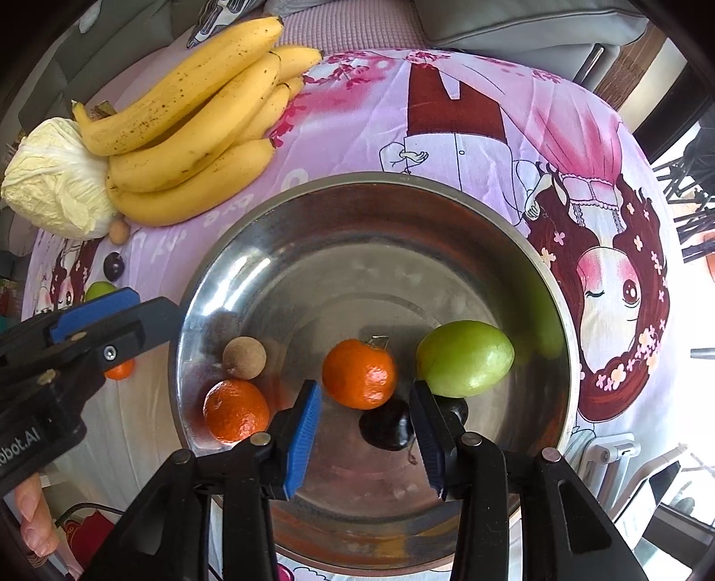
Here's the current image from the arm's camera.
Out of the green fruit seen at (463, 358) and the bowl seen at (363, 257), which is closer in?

Looks like the green fruit.

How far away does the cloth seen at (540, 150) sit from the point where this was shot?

Roughly 0.159 metres.

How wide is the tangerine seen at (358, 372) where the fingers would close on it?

My estimate is 0.036 metres.

